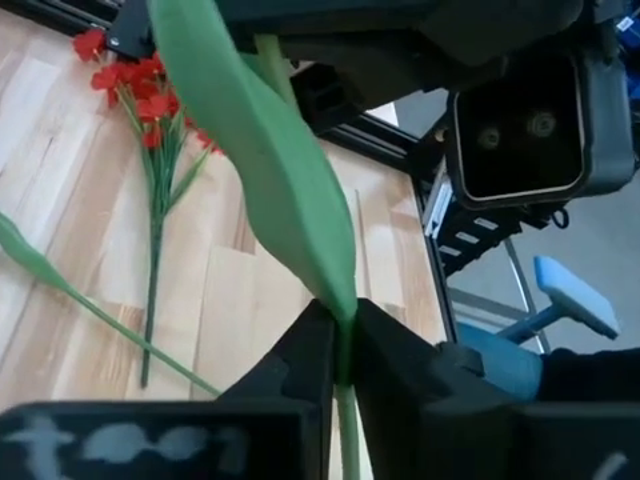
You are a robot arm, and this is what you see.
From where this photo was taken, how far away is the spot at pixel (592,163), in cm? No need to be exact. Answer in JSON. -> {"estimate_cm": 13}
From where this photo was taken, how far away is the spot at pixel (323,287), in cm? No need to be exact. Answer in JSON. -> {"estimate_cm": 9}
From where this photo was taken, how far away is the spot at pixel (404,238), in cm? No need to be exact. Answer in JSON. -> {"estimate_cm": 55}
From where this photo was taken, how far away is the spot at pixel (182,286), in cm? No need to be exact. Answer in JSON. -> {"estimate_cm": 36}
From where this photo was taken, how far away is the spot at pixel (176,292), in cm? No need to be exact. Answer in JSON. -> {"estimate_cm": 35}
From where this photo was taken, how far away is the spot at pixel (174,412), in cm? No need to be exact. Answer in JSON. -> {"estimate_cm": 3}
